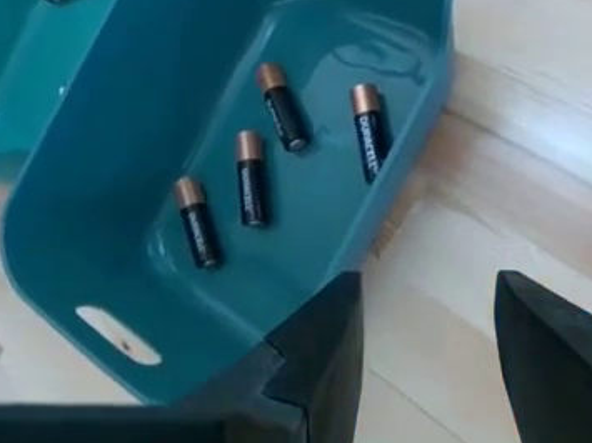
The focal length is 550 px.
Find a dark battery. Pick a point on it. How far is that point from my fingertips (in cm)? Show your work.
Where the fingertips would meet: pixel (426, 300), depth ≈ 10.9 cm
Dark battery: pixel (250, 144), depth ≈ 27.9 cm
Ahead = object depth - fingertip depth = 27.9 - 10.9 = 17.0 cm
Right of the fingertips ≈ -7.3 cm
Down from the fingertips ≈ -5.1 cm
Total distance = sqrt(ahead^2 + right^2 + down^2) = sqrt(17.0^2 + (-7.3)^2 + (-5.1)^2) = 19.2 cm
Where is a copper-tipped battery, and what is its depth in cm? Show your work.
Pixel: (197, 223)
Opposite edges: (184, 177), (210, 266)
Size in pixels = sqrt((210 - 184)^2 + (266 - 177)^2) = 93 px
Real size ≈ 5.0 cm
Depth = focal length * real size / size in pixels = 550 * 5.0 / 93 = 29.6 cm
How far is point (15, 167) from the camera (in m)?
0.276
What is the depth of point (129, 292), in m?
0.269
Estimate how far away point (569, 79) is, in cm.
24.6
